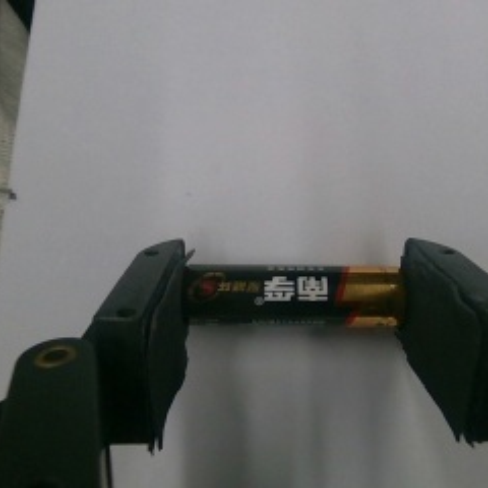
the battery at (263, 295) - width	1.1 cm
